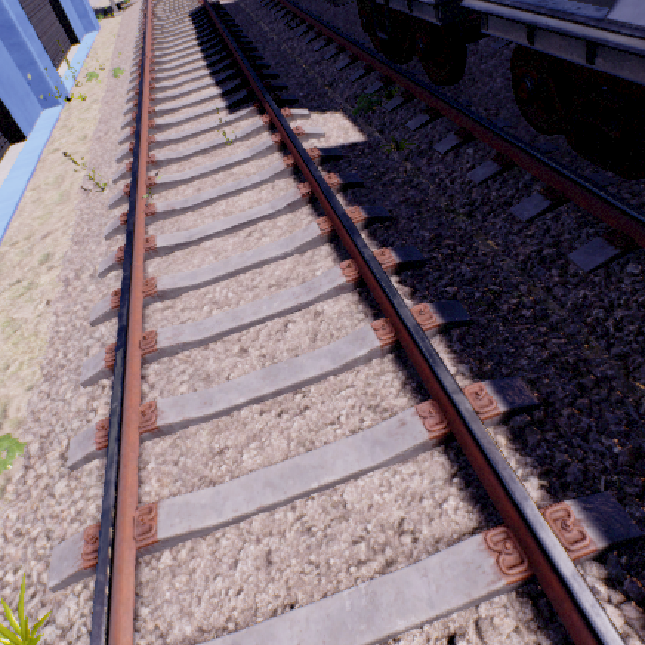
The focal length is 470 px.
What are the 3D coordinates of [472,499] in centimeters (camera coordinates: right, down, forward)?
(80, 93, 271)

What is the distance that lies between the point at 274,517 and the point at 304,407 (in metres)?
0.74

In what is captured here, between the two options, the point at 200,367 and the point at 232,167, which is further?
the point at 232,167

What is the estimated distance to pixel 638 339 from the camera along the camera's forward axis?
323cm

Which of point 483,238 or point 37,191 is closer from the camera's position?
point 483,238

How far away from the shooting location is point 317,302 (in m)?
3.98

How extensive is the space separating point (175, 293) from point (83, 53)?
15.0 meters

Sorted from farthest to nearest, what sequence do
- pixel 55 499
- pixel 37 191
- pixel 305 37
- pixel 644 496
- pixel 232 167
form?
pixel 305 37 > pixel 37 191 > pixel 232 167 > pixel 55 499 > pixel 644 496

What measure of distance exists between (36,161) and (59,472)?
707 centimetres

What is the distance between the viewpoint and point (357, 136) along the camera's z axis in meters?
6.14

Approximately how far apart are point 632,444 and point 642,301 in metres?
1.12

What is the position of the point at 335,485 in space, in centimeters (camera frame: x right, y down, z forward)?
(6, 94, 291)

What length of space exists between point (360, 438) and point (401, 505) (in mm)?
434

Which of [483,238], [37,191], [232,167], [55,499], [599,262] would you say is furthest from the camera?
[37,191]

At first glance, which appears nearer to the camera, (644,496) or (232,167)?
(644,496)

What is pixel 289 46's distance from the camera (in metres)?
9.91

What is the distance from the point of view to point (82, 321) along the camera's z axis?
4561 millimetres

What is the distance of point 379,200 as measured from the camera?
4896 mm

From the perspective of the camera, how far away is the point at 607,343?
3281 millimetres

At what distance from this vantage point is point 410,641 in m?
2.36

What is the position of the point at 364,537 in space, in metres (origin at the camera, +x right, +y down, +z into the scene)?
(0.22, 1.14, 2.71)

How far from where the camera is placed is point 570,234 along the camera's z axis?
155 inches

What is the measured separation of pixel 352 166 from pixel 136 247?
264 cm
